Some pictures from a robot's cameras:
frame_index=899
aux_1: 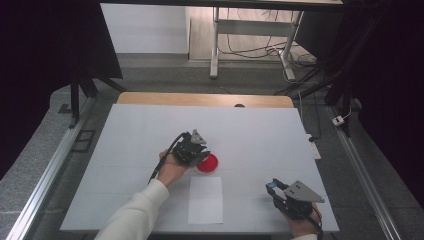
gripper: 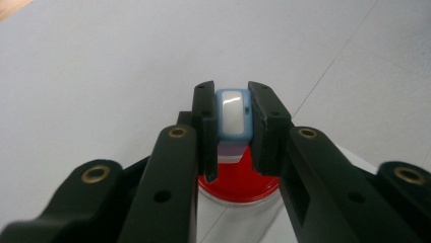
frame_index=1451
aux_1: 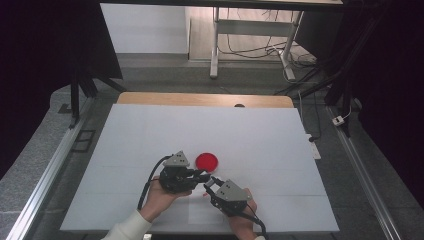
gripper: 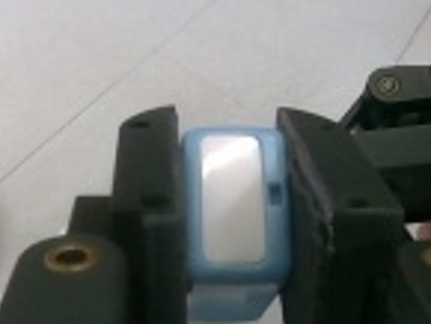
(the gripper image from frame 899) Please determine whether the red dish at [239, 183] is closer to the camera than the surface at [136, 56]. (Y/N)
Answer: Y.
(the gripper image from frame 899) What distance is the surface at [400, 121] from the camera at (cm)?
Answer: 17.1 centimeters.
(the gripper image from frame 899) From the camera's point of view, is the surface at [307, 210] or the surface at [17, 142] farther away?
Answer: The surface at [17, 142], I'd say.
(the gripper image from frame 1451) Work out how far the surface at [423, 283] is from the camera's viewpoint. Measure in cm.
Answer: Estimated at 7.5 centimeters.
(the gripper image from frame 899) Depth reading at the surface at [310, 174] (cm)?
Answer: Estimated at 6.3 centimeters.
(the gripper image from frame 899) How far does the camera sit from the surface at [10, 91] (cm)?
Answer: 19.6 centimeters.
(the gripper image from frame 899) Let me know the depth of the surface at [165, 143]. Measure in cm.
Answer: Around 7.3 centimeters.
